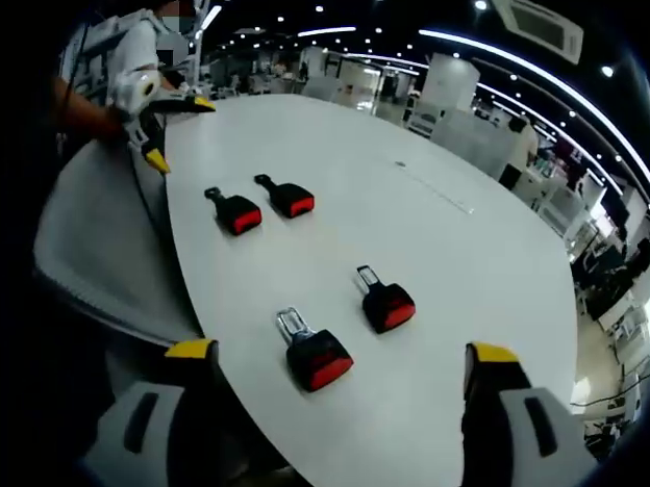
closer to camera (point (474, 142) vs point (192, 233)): Point (192, 233).
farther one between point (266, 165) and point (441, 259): Point (266, 165).
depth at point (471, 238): 39.1 centimetres.
